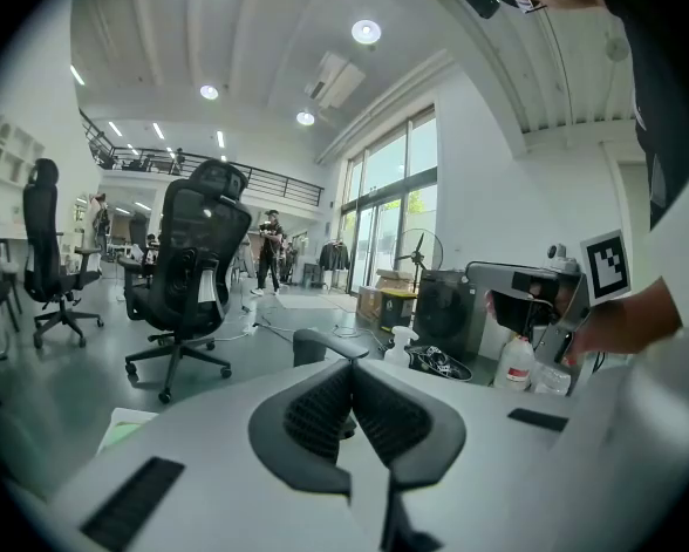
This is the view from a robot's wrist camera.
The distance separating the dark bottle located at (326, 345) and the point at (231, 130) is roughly 26.5 ft.
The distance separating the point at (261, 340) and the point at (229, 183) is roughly 4.5 ft.
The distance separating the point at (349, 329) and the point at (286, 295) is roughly 7.0 ft.
